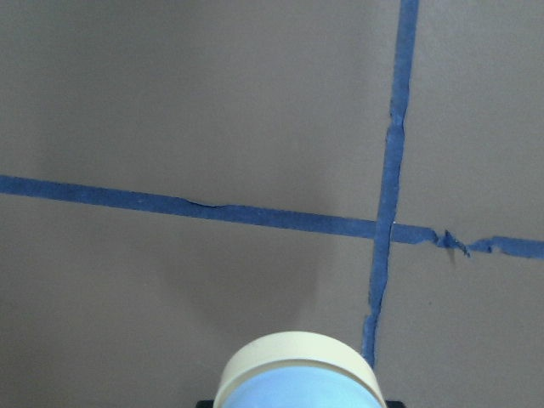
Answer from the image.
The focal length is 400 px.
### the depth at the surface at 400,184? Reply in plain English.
Measured from the camera, the surface at 400,184 is 21.4 cm away.

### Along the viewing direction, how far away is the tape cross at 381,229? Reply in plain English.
The distance from the camera to the tape cross at 381,229 is 21.5 cm.

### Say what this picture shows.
It shows a grey surface marked with crossing strips of blue tape, with a rounded cream and pale blue object at the bottom edge.

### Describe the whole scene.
The camera looks at a plain grey surface where strips of blue tape cross each other. Some of the tape is ragged and wrinkled, especially on the right. A rounded object with a cream rim and a pale blue face pokes into view at the bottom.

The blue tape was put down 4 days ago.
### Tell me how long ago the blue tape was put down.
4 days ago

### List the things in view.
Blue tape strips, a grey surface and a rounded cream and pale blue object.

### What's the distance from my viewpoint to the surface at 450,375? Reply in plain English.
Seen from the camera, the surface at 450,375 lies at a depth of 21.5 cm.

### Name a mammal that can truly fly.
A bat is a mammal that can truly fly.

